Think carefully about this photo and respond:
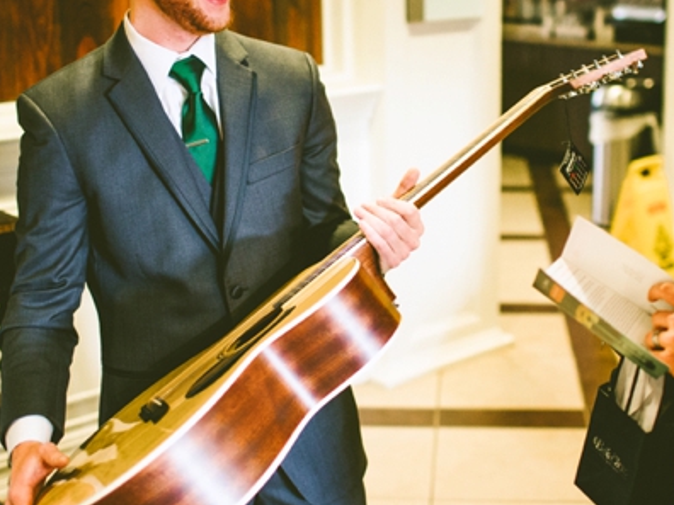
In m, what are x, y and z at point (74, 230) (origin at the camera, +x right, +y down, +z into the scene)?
(-0.40, -0.04, 1.52)

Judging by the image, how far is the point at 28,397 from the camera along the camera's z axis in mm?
1427

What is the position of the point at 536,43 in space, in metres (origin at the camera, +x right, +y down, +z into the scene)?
(1.49, -1.56, 7.06)

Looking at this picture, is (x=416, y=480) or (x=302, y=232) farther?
(x=416, y=480)

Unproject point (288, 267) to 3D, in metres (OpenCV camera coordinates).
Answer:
(-0.08, 0.02, 1.61)

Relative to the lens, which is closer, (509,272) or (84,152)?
(84,152)

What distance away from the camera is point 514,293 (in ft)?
15.0

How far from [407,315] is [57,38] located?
1.60 metres

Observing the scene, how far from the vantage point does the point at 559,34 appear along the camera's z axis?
712 cm

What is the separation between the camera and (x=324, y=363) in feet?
4.40

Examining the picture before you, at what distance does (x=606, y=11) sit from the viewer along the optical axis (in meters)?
7.00

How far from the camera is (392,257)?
4.64ft

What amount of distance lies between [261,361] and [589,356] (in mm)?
2824

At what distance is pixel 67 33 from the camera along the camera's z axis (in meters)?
2.92

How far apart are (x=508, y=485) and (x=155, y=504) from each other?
1.98 meters

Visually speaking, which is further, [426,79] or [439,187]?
[426,79]

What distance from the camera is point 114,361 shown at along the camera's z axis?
5.18 feet

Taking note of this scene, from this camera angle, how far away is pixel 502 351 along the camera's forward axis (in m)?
3.94

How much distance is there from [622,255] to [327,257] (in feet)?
1.47

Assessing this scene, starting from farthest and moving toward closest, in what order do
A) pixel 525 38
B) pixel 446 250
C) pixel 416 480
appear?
pixel 525 38, pixel 446 250, pixel 416 480

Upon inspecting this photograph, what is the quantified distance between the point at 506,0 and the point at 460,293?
15.0 feet

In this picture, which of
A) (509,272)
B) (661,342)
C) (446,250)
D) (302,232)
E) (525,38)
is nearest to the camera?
(661,342)

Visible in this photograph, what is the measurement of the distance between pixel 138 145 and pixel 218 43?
24cm
